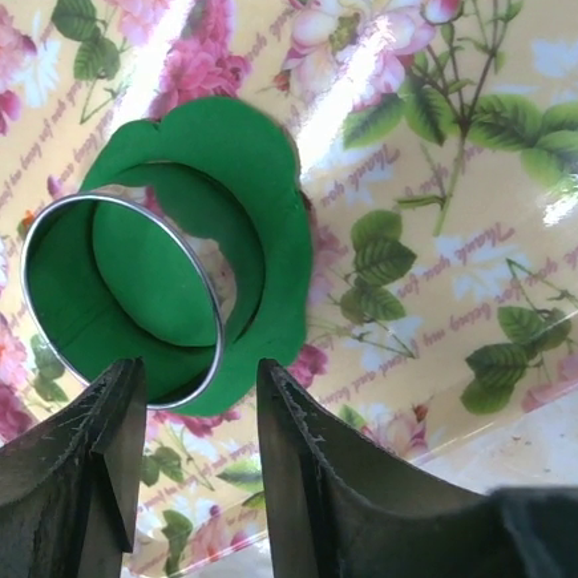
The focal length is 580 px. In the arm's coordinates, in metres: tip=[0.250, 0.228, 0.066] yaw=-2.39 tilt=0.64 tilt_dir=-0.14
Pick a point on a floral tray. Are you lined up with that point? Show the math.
Floral tray: pixel (530, 132)
Where the gripper would land if it went straight down: (235, 330)
Offset right in the picture ~ 0.069 m
Offset up in the picture ~ 0.059 m
Picture right, in the arm's axes = (cos(yaw), sin(yaw)) = (cos(-2.39), sin(-2.39)) = (-0.731, -0.683)
Picture up, in the arm's axes = (-sin(yaw), cos(yaw)) = (0.683, -0.731)
Move = offset right * picture right + offset up * picture up = 0.069 * (-0.731, -0.683) + 0.059 * (0.683, -0.731) = (-0.010, -0.090) m
New position = tip + move = (0.250, 0.228) + (-0.010, -0.090) = (0.240, 0.138) m
Length of the move = sqrt((-0.010)**2 + (-0.090)**2) = 0.091 m
Lined up (within 0.02 m)? 0.091 >= 0.02, so no
